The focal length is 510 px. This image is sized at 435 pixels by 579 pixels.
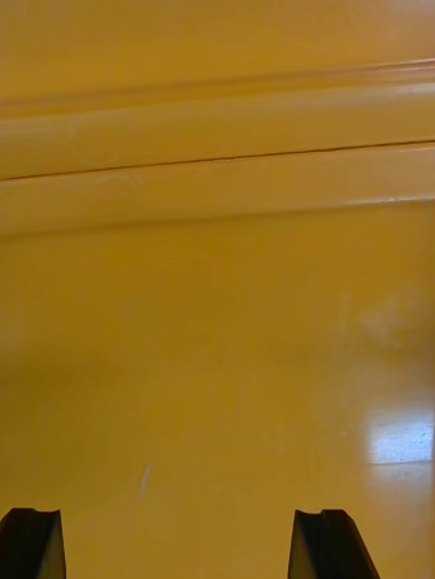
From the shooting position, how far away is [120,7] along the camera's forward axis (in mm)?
174

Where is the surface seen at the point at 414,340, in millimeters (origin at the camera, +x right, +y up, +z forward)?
(85, -22, 228)

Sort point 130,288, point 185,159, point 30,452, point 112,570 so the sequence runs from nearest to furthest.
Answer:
point 185,159 < point 130,288 < point 30,452 < point 112,570

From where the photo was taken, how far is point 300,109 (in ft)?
0.42

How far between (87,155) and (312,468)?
187 millimetres

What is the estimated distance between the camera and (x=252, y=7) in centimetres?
17.7

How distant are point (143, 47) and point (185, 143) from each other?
7.2 centimetres

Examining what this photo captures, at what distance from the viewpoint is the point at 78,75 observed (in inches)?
7.15

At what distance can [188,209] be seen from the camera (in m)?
0.14

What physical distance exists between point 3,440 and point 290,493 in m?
0.14

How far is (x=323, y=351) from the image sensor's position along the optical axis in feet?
0.74

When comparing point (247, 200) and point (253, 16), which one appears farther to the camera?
point (253, 16)

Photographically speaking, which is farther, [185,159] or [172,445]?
[172,445]

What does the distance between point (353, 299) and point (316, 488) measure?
0.10 metres

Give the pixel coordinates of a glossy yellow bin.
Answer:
(191, 379)

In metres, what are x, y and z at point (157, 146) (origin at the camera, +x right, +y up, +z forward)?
(-0.015, 0.037, 0.130)

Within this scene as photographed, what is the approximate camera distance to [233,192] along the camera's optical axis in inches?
5.34

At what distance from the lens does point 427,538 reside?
0.887 feet
